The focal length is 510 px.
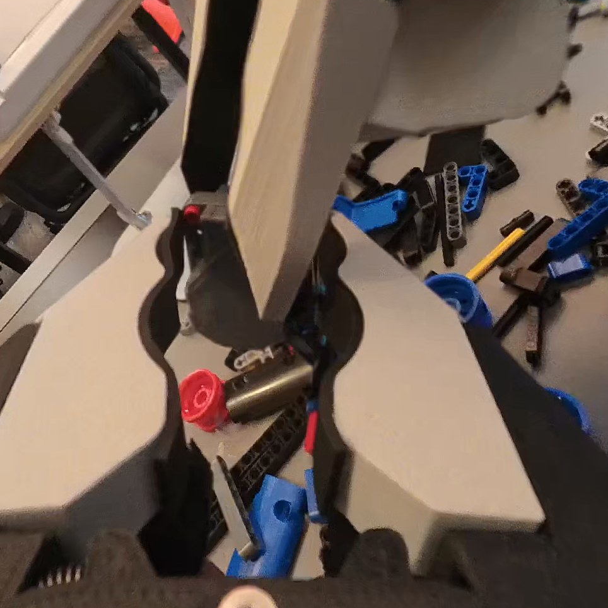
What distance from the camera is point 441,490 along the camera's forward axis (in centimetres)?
6.9

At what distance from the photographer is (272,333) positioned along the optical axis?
6.01 inches

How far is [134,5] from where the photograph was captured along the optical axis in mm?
305

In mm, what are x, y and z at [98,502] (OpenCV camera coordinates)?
(-27, 25, 64)

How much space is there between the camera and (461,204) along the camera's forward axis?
0.908 feet

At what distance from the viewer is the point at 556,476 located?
7.2 cm

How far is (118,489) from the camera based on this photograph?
6.6 cm

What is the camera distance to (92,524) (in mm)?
64

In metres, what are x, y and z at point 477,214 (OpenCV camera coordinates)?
(0.086, -0.048, 0.267)

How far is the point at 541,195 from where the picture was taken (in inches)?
10.16

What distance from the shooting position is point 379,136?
0.095 metres
